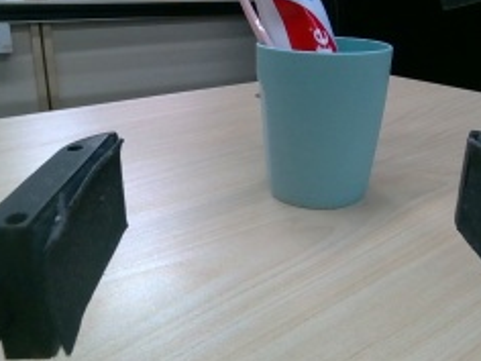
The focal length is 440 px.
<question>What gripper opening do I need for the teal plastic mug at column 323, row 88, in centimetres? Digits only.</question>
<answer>7.2</answer>
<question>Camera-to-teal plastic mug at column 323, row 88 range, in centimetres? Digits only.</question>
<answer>25.1</answer>
